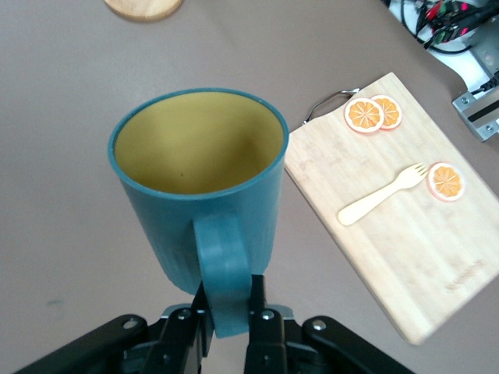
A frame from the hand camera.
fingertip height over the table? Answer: The drop is 24.8 cm.
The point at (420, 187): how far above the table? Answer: It's 1.6 cm up.
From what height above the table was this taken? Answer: The camera is at 42.2 cm.
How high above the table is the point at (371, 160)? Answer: Its height is 1.6 cm.
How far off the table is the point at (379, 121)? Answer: Its height is 2.2 cm.
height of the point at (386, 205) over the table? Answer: It's 1.7 cm up.
